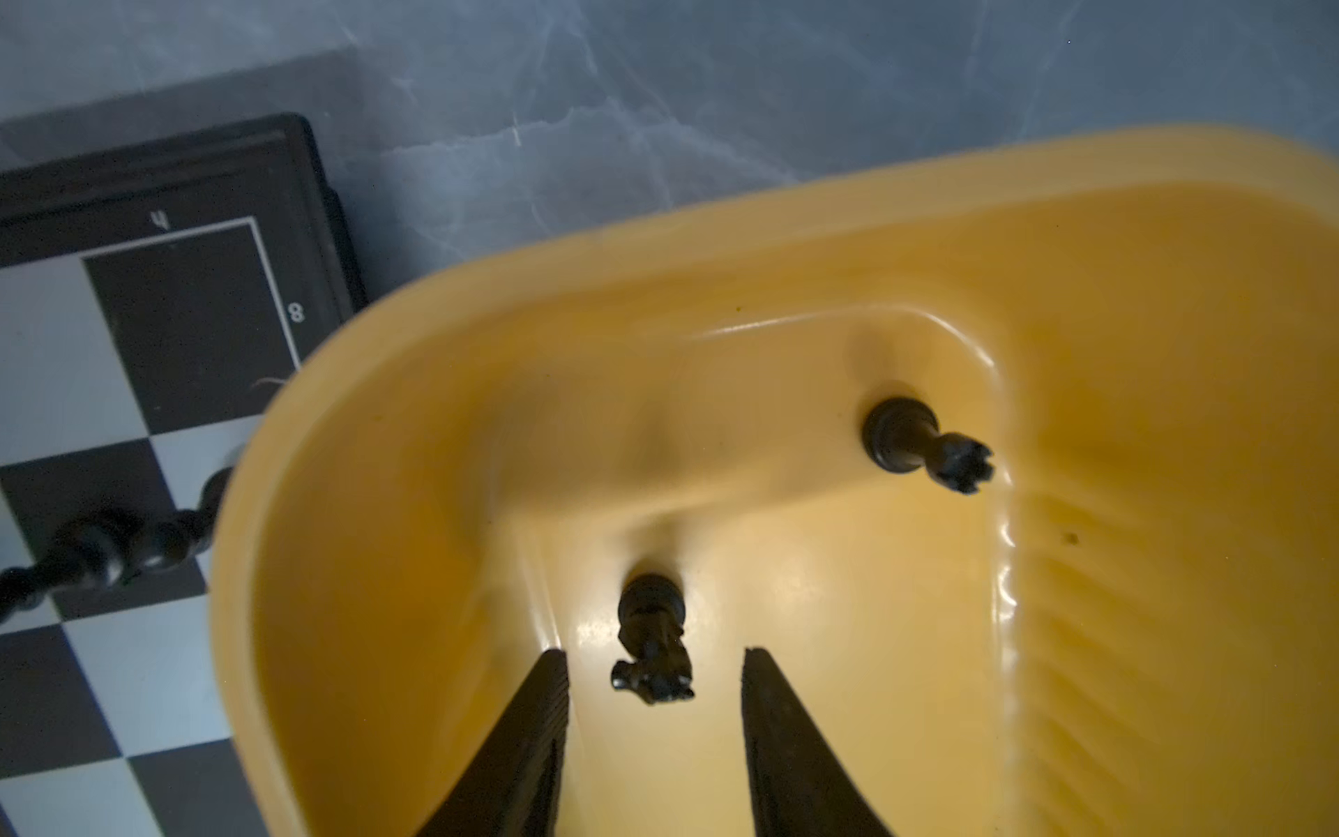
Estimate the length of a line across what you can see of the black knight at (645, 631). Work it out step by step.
True size ≈ 3.0 cm
Edges: (639, 574), (654, 704)
Size in pixels = √((654 - 639)² + (704 - 574)²) = 131 px
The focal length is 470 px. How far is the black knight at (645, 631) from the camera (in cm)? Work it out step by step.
Distance = focal length × true size / size in pixels = 470 × 3.0 / 131 = 10.8 cm
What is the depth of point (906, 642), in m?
0.13
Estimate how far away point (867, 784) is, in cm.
14.1
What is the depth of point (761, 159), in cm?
11.1
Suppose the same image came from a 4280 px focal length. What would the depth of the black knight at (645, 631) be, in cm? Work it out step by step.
Distance = focal length × true size / size in pixels = 4280 × 3.0 / 131 = 98.0 cm
